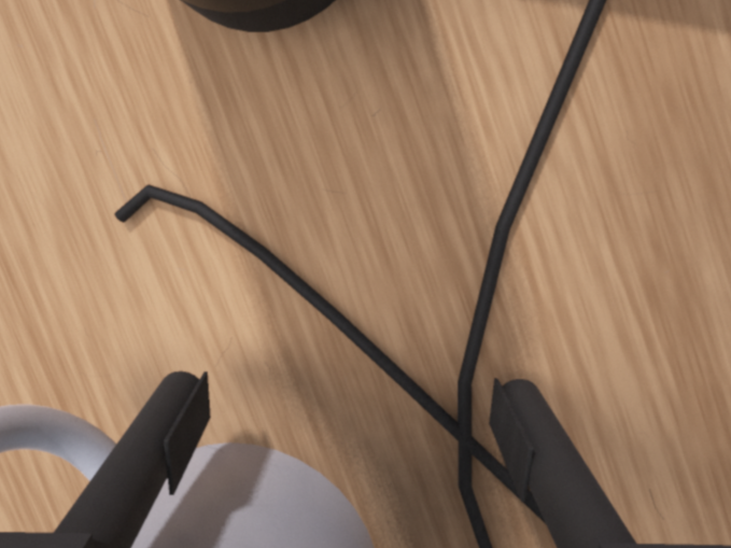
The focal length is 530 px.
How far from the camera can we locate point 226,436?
0.487 ft

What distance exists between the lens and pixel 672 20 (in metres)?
0.116

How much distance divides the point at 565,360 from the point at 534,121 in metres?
0.059

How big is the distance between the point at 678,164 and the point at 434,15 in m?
0.066

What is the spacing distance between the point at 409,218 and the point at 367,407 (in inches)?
2.03

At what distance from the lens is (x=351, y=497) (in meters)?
0.145

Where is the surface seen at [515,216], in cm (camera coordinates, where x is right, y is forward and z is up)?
(3.6, 12.5, 1.4)

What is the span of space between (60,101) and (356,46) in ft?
0.268

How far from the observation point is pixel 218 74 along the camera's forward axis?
134 millimetres

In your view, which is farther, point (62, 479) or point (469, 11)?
point (62, 479)

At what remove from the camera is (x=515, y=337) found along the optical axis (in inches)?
5.19

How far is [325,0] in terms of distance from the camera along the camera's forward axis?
123mm

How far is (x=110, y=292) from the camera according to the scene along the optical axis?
0.483 feet

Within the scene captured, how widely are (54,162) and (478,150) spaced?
11.4 centimetres

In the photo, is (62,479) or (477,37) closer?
(477,37)

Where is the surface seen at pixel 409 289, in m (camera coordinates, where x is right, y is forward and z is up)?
(0.011, 0.134, -0.004)

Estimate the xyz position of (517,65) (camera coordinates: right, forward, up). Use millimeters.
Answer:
(35, 123, 49)

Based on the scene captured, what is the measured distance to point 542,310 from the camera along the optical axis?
0.130 metres

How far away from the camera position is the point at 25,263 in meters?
0.150

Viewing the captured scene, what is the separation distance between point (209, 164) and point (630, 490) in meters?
0.136
